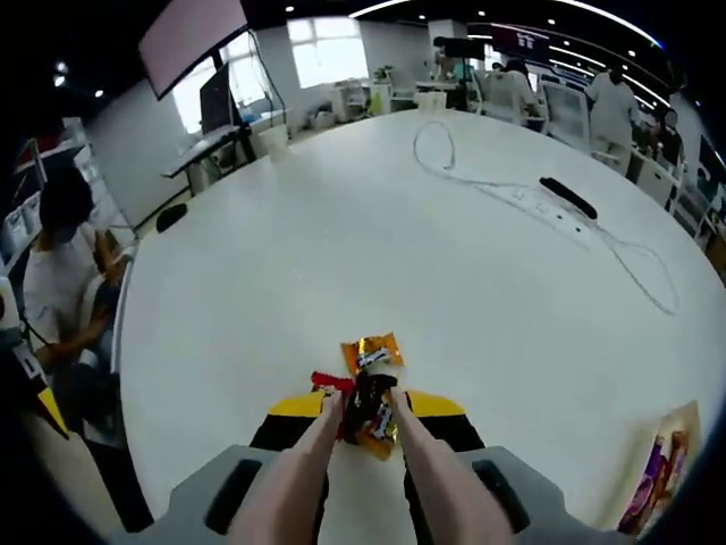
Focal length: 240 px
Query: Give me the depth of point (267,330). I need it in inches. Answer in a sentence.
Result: Measured from the camera, point (267,330) is 7.8 in away.
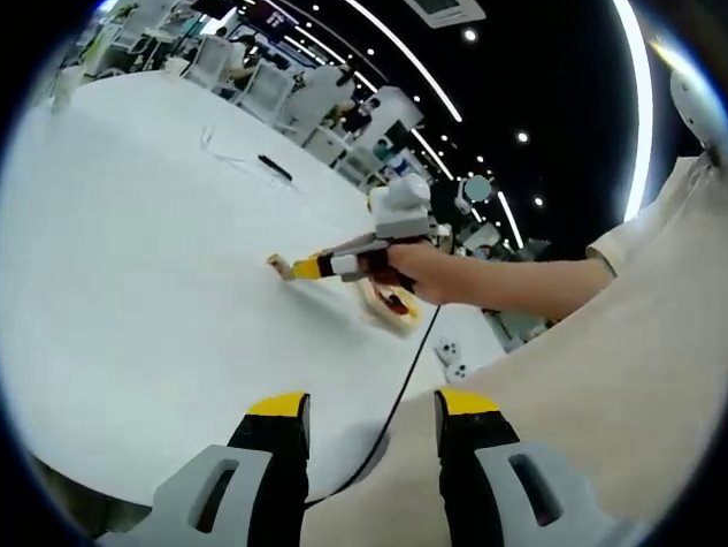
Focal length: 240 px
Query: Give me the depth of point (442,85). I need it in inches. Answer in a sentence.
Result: Measured from the camera, point (442,85) is 122.1 in away.
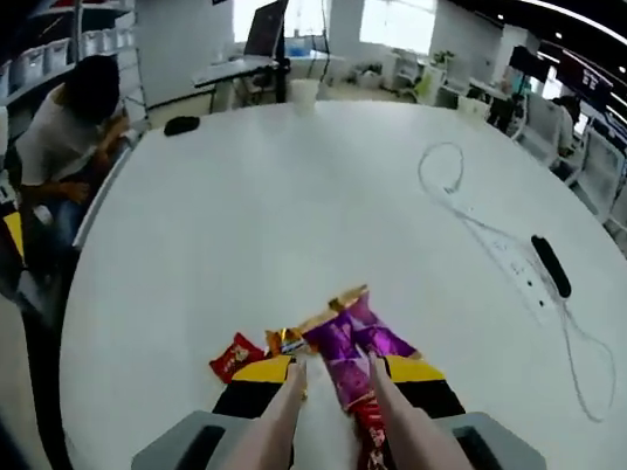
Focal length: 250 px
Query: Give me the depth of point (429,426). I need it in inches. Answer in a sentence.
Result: Measured from the camera, point (429,426) is 1.8 in away.
